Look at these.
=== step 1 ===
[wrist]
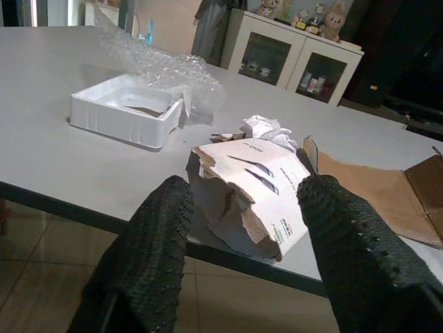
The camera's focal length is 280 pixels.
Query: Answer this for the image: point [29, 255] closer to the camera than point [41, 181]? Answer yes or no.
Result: no
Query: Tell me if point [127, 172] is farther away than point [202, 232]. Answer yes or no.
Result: yes
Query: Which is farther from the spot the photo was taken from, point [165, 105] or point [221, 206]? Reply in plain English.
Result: Ranking point [165, 105] and point [221, 206] by depth, the farther comes out as point [165, 105].
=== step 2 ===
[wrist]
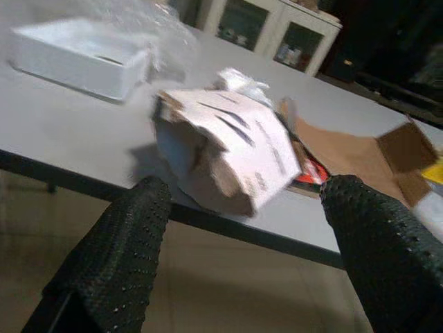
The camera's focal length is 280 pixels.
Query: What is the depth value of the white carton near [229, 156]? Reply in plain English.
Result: The depth of the white carton near [229, 156] is 164 mm.
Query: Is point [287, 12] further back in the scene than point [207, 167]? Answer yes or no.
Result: yes
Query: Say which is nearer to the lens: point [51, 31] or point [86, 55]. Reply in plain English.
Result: Between point [51, 31] and point [86, 55], the lens is nearest to point [86, 55].
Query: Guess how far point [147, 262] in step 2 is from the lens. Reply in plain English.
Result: Seen from the camera, point [147, 262] in step 2 lies at a depth of 76 mm.
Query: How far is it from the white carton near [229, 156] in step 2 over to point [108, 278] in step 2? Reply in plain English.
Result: Taking depth into account, the white carton near [229, 156] in step 2 and point [108, 278] in step 2 are 113 mm apart.
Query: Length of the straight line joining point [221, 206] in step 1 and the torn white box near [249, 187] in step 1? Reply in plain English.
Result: Point [221, 206] in step 1 and the torn white box near [249, 187] in step 1 are 24 mm apart.
